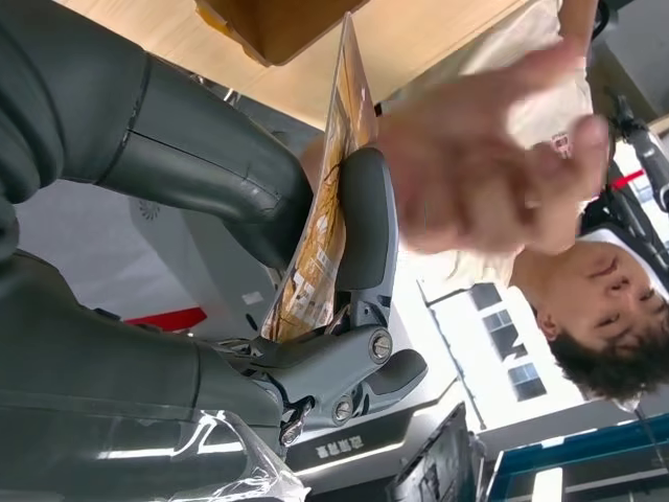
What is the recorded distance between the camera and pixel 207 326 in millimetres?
1168

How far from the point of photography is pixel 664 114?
212.9cm

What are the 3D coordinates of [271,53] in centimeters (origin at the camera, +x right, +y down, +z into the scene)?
(-3.6, -11.2, 25.6)

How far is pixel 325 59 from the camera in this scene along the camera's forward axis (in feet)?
1.706

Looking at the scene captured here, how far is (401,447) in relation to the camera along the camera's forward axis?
17.059 feet

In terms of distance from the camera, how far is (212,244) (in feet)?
3.922

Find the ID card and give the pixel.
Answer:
[324, 200]

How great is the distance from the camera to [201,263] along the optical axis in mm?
1154

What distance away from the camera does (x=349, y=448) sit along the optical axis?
540.3 centimetres

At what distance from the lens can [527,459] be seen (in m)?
3.817
